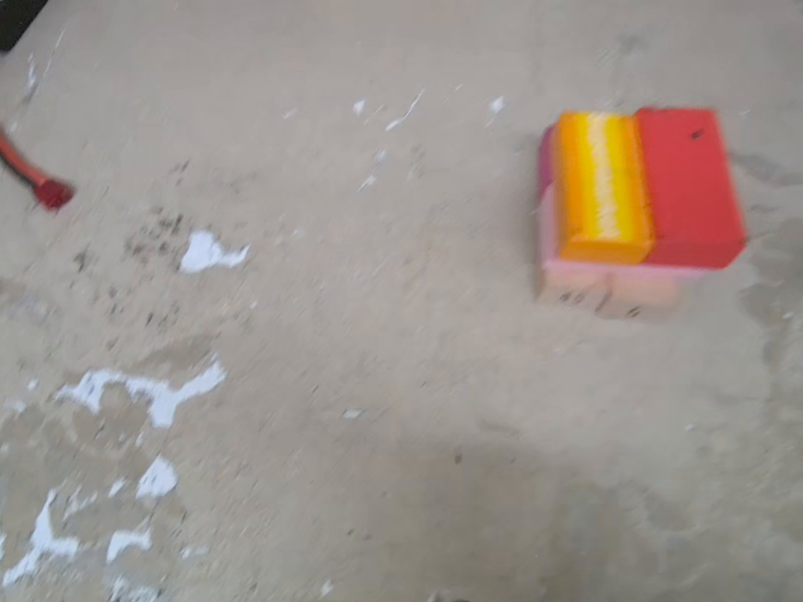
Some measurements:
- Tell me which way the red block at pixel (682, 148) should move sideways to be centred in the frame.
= left
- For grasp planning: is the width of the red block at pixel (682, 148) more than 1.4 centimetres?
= Yes
